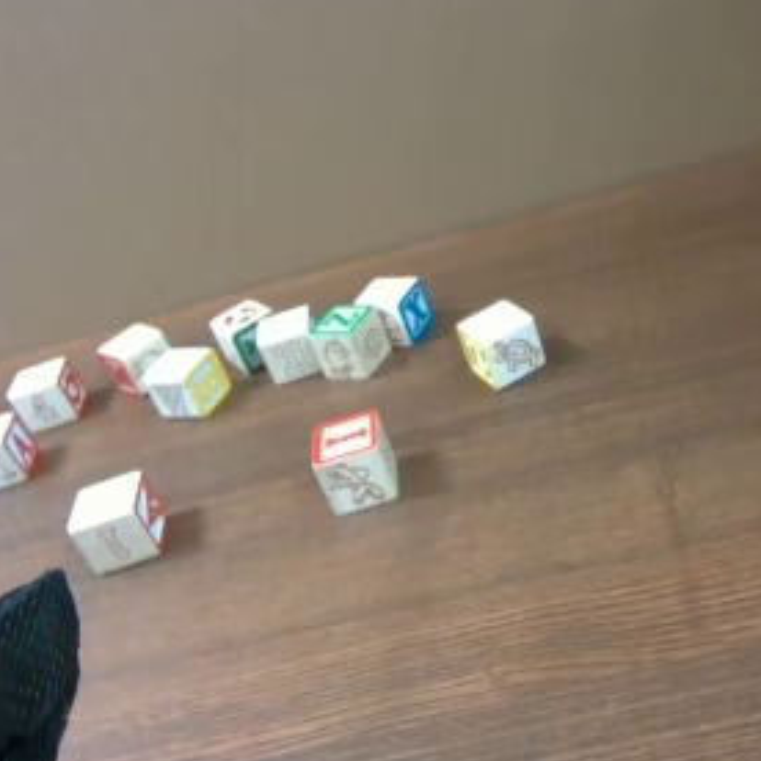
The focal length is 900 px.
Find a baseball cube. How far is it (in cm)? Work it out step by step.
Pixel: (348, 442)
Endpoints: (340, 420), (368, 507)
Apparent size = sqrt((368 - 340)^2 + (507 - 420)^2) = 91 px
Real size ≈ 4.0 cm
Depth = focal length * real size / apparent size = 900 * 4.0 / 91 = 39.6 cm
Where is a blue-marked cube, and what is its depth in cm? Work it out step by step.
Pixel: (398, 296)
Endpoints: (377, 280), (426, 332)
Apparent size = sqrt((426 - 377)^2 + (332 - 280)^2) = 71 px
Real size ≈ 4.1 cm
Depth = focal length * real size / apparent size = 900 * 4.1 / 71 = 52.0 cm
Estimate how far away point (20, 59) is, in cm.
55.0
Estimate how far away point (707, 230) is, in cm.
54.0
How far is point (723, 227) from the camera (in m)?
0.539
